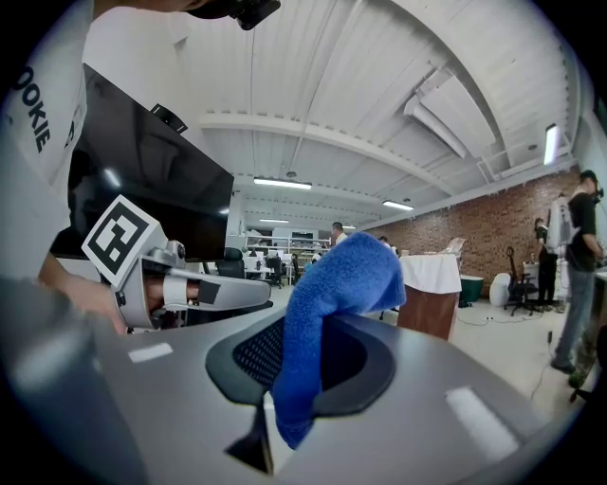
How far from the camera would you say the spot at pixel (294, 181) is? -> 104.6 inches
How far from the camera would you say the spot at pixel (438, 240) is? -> 122.9 inches
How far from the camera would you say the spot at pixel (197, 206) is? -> 30.6 inches
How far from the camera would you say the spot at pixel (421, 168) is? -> 90.6 inches
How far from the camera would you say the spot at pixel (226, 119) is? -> 56.3 inches
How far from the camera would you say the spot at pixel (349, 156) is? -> 93.3 inches
